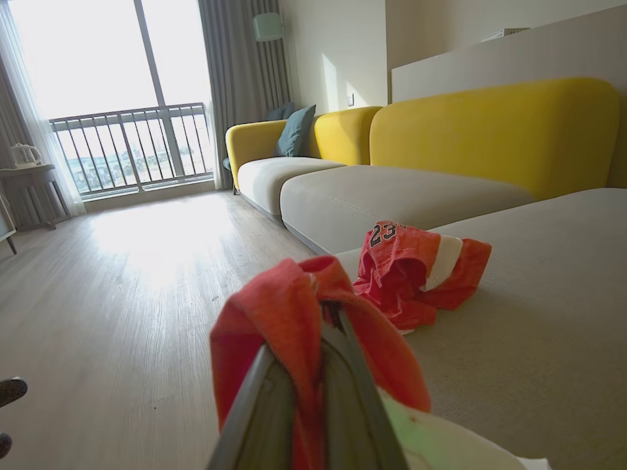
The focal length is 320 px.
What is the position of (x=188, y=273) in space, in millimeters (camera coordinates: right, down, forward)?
(-608, 189, 1555)

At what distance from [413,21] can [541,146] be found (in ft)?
5.109

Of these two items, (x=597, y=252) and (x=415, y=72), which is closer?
(x=597, y=252)

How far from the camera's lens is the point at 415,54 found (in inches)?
83.49

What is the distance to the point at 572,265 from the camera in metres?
0.481

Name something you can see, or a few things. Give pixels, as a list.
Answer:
- fabric (276, 320)

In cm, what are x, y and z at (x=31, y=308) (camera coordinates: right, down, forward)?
(-127.7, 33.4, 140.5)

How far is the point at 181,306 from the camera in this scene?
4.160 feet

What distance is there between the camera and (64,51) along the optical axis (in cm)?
291.5

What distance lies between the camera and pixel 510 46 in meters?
1.279

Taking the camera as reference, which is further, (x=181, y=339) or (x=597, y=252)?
(x=181, y=339)

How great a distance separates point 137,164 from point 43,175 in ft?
2.929

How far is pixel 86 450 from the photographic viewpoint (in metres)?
0.706

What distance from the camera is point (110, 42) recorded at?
304.4 cm

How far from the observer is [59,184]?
2.941m

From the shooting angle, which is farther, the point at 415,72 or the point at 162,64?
the point at 162,64

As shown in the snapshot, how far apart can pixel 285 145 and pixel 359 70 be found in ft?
2.589

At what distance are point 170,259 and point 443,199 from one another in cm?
144.2
